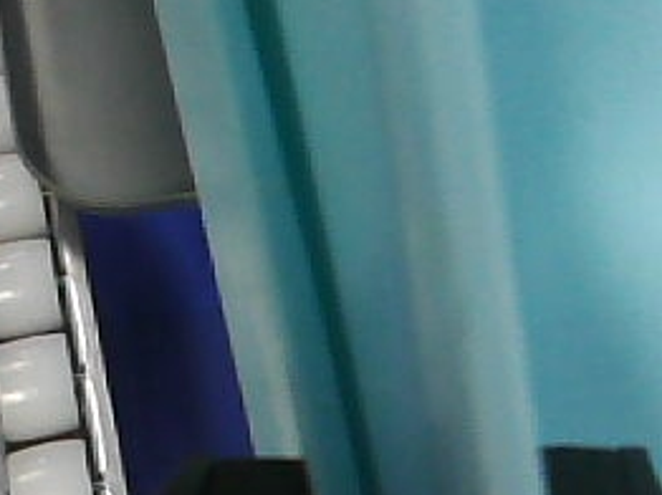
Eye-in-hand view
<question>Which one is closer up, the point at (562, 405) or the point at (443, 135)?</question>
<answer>Looking at the point at (562, 405) and the point at (443, 135), the camera sits closer to the point at (443, 135).</answer>
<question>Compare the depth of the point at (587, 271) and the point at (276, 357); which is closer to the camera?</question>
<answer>Between the point at (587, 271) and the point at (276, 357), the one more in the foreground is the point at (276, 357).</answer>
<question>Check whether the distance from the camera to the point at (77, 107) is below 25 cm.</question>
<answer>No</answer>
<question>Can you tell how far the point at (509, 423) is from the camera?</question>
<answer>From the lens, the point at (509, 423) is about 8.0 cm away.</answer>
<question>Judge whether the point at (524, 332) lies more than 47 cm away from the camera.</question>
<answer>No</answer>
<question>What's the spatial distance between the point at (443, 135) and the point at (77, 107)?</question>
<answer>A straight line from the point at (443, 135) to the point at (77, 107) would be 36.6 cm long.</answer>
